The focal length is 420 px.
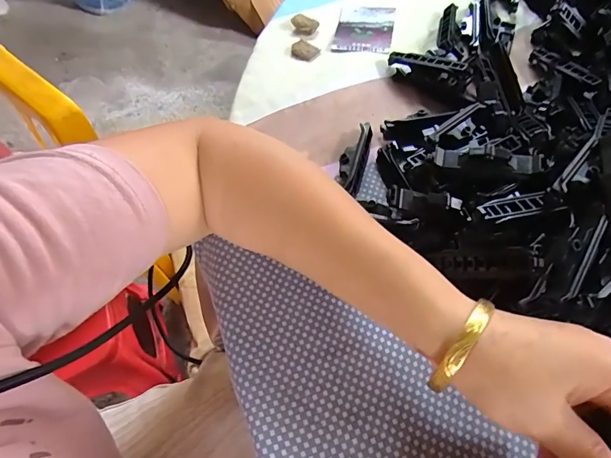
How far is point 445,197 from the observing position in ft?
0.956

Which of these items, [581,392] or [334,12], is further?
[334,12]

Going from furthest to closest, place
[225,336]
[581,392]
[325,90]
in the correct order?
[325,90], [225,336], [581,392]

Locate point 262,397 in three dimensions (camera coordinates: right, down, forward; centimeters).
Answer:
(-2.6, 10.4, 26.3)

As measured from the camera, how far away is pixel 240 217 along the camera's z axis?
276mm

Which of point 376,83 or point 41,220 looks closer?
point 41,220

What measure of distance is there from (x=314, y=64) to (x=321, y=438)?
1.111ft

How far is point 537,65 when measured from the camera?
1.367ft

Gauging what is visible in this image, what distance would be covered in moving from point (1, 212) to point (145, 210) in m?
0.066

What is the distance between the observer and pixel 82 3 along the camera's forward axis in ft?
6.965

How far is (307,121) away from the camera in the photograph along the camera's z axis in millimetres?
370

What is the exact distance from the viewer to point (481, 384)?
0.189 metres

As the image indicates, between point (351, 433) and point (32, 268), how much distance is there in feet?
0.622

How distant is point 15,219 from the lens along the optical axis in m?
0.200

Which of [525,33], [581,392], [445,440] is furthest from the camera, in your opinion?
[525,33]

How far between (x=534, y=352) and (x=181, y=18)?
220.1cm

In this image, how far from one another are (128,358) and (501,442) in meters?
0.756

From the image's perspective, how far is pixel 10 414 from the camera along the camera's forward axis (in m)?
0.225

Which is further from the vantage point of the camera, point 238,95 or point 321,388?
point 238,95

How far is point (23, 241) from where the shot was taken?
19.9 centimetres

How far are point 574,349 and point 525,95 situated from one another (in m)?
0.293

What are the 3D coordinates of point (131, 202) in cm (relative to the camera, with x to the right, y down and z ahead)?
(-9.6, -1.5, 24.0)

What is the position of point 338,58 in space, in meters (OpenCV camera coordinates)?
(0.034, -0.173, 0.425)
